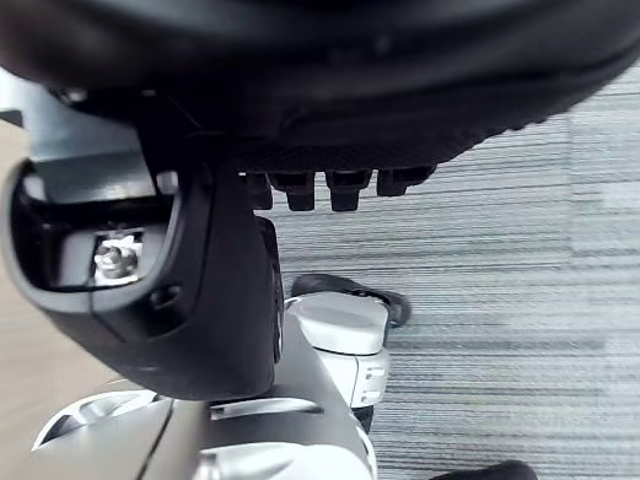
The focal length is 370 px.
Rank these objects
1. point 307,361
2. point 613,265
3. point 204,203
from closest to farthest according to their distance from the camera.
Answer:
1. point 204,203
2. point 307,361
3. point 613,265

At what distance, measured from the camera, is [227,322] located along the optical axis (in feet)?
0.225

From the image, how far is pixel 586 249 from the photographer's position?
22.23 inches

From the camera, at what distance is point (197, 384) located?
8.0 centimetres

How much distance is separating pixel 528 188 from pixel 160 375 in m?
0.632

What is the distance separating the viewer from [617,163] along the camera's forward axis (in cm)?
56.6

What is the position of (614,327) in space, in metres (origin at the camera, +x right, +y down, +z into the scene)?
(0.439, 0.130, 0.552)

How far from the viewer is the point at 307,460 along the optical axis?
0.091 metres

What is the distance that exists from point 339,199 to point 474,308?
1.700 ft

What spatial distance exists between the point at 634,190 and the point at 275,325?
0.672 m

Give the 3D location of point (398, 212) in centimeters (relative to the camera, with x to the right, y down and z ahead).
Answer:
(12.9, -4.4, 60.9)

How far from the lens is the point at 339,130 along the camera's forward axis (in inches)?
2.40

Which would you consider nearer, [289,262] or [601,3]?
[601,3]

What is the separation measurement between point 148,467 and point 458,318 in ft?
1.852

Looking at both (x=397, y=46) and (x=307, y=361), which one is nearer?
(x=397, y=46)

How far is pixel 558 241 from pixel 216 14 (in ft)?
2.135

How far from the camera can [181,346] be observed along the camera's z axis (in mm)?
62

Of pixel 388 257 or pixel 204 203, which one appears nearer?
pixel 204 203

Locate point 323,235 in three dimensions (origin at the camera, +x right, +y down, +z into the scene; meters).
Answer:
(0.007, -0.008, 0.625)

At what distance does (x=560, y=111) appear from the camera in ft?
0.200

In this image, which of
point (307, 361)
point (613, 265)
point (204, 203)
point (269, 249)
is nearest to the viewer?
point (204, 203)

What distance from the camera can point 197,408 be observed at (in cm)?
11.9

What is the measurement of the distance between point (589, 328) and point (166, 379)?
0.658m
